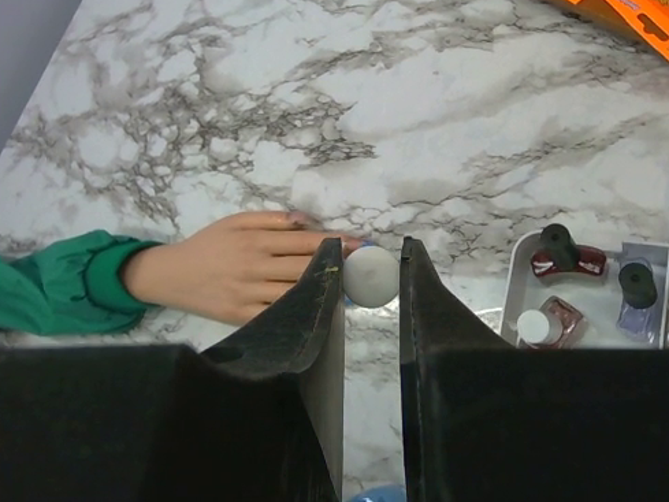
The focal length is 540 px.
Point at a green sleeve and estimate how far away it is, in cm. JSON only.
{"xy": [64, 289], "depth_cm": 41.6}
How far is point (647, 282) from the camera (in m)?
0.240
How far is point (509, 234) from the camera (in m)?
0.350
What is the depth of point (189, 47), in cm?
58.5
